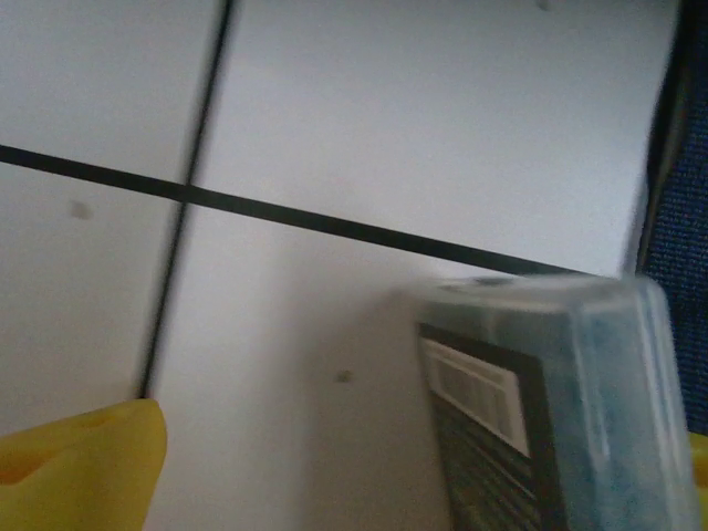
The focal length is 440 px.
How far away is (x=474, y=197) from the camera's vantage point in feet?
0.32

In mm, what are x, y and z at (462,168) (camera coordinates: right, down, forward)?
(24, -22, 96)

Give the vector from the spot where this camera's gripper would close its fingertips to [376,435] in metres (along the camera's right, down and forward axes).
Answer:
(0.004, 0.003, 0.003)

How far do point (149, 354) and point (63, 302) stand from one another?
24mm

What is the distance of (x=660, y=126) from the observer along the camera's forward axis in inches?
3.73

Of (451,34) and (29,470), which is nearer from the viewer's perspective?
(29,470)

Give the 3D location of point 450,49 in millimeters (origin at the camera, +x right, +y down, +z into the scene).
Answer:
(22, -49, 96)

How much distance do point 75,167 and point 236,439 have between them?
0.07 meters

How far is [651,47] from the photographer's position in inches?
3.74

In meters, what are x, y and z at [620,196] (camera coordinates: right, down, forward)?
(0.059, -0.016, 0.095)

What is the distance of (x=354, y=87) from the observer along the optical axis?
97 mm

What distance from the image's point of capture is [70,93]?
99 millimetres

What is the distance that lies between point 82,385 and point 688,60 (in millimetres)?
153

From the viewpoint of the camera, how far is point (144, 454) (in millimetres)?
86

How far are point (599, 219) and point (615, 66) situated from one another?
34mm

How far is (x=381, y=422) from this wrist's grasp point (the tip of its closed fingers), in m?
0.006

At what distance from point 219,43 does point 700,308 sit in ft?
0.40

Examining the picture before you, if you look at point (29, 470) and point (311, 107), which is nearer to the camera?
point (29, 470)

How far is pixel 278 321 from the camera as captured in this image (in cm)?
9.8

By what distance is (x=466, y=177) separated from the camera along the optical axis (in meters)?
0.10

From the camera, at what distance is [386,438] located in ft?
0.32

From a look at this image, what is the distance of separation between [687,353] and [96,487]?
0.384 feet

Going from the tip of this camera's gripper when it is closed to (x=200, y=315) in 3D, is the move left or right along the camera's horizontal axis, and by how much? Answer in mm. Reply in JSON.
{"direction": "left", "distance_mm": 35}

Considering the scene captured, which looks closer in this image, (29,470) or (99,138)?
(29,470)
